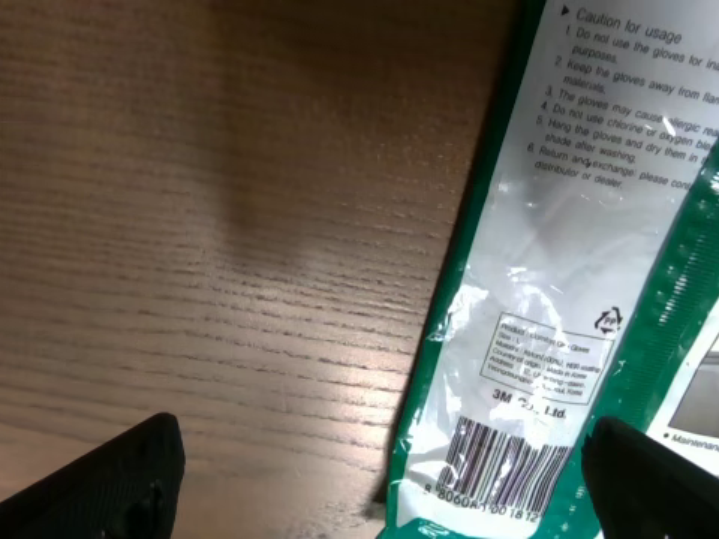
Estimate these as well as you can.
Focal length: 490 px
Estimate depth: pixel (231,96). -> about 0.128 meters
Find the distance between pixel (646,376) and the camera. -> about 0.137 meters
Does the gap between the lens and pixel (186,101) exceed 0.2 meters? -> no
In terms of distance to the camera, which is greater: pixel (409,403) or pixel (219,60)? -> pixel (409,403)
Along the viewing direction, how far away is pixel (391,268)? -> about 0.144 meters
